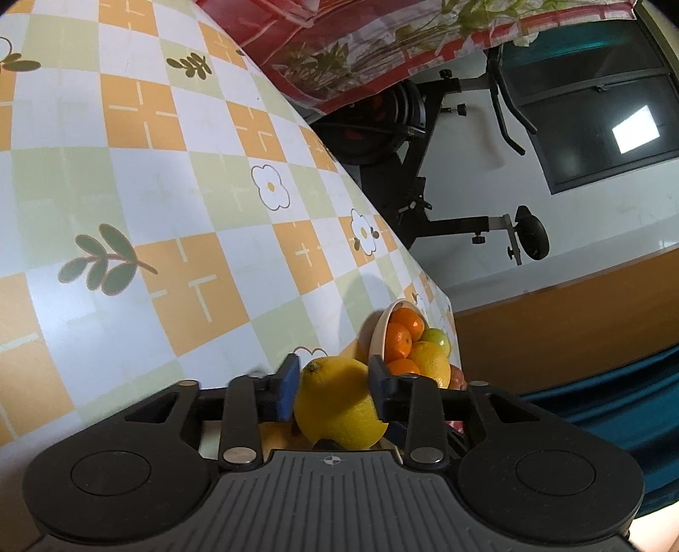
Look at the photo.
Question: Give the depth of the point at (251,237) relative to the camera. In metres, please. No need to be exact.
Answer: 0.20 m.

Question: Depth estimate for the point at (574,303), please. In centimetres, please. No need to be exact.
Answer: 74 cm.

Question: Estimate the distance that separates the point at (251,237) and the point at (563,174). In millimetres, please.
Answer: 1608 mm.

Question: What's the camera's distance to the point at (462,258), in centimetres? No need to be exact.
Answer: 143 cm.

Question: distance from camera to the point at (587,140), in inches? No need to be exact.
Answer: 42 in.

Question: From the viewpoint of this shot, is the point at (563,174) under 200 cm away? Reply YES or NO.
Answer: YES.

